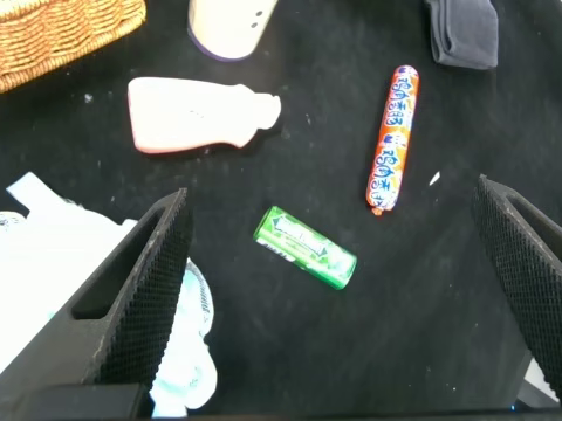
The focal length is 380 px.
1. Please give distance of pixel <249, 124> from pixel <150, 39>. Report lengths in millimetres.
Roughly 109 mm.
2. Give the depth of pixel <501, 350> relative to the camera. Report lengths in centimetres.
That's 34.5 cm.
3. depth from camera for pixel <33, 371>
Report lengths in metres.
Somewhere near 0.065 m.
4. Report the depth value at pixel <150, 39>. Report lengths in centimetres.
Close to 31.1 cm.
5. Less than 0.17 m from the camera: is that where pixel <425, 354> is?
No
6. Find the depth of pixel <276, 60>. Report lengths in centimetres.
The camera is 35.0 cm from pixel <276, 60>.
